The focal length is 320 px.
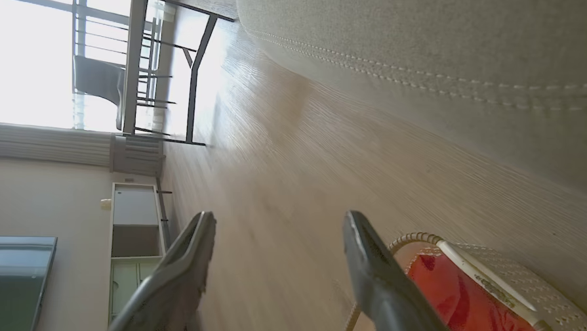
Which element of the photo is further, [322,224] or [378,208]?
[322,224]

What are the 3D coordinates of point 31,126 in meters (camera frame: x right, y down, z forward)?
(-2.756, -0.411, 3.219)

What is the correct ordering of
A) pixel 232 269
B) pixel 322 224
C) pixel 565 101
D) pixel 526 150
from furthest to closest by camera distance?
pixel 232 269 > pixel 322 224 > pixel 526 150 > pixel 565 101

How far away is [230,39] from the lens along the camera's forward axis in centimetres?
163.2

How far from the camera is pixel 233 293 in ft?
4.483

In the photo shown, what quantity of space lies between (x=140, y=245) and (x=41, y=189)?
5.156 ft

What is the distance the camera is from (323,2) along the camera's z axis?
24.2 cm

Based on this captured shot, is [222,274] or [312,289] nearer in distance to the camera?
[312,289]

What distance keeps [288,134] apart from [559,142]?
889mm

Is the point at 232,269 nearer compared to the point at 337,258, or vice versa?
the point at 337,258

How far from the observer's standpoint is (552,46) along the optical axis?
0.125 m

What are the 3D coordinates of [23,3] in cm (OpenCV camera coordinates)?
(-265.1, -159.5, 297.7)

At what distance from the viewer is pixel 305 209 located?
2.942 ft

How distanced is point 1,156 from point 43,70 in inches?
39.77

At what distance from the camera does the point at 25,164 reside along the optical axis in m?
3.310

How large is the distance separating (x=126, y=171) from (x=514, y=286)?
382.0cm

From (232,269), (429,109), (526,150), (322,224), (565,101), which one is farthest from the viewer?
(232,269)

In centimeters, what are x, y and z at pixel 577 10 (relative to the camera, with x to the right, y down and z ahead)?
(9.9, -5.4, 11.4)

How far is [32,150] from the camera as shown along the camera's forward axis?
328.0 cm

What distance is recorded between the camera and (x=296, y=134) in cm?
97.1

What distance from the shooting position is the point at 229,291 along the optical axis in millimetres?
1432

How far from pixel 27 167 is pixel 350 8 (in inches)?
164.94

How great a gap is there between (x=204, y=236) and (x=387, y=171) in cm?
58.3
